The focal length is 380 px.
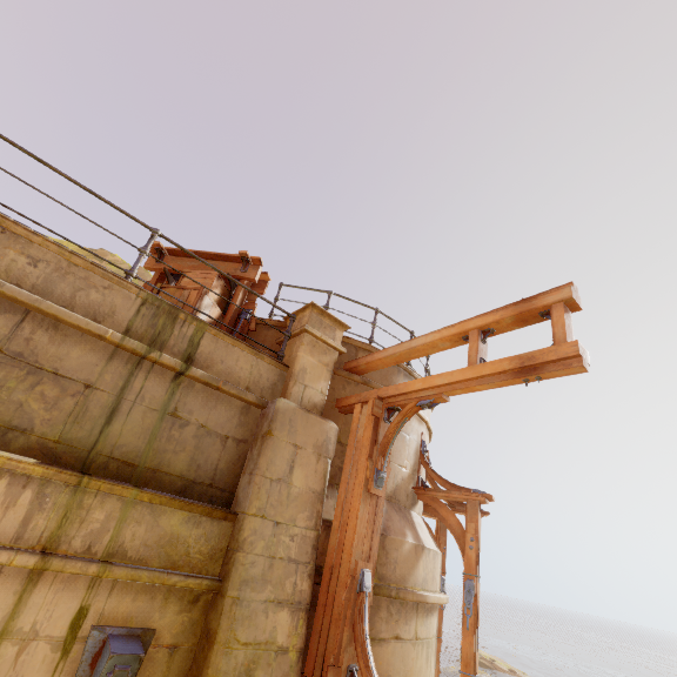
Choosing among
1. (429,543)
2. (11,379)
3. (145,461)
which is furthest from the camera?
(429,543)

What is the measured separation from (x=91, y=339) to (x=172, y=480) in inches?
70.0

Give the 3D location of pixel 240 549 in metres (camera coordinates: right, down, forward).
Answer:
(-1.06, 2.30, 4.00)

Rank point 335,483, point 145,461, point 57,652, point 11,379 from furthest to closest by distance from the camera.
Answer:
1. point 335,483
2. point 145,461
3. point 11,379
4. point 57,652

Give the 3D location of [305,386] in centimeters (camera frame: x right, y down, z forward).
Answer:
(-49, 72, 552)

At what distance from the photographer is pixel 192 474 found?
4.36 meters

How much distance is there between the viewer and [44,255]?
4044mm

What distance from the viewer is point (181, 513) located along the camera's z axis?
3.99m

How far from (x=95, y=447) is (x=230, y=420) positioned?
1486 mm

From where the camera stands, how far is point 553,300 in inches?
160

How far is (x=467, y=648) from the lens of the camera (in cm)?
521

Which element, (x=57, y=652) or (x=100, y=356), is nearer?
(x=57, y=652)

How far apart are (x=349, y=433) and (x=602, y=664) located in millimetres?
73197

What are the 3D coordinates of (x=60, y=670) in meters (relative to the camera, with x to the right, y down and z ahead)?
(-2.32, 2.78, 3.07)

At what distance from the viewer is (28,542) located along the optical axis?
10.4ft

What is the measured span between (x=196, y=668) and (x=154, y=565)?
105cm

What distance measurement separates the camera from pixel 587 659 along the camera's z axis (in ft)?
171

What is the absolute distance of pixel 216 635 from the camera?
140 inches

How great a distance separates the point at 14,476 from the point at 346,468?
3557 millimetres

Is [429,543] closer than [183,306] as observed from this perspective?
No

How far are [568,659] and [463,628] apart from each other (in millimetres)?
64622

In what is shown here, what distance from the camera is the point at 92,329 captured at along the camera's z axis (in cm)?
402

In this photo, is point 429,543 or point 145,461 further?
point 429,543
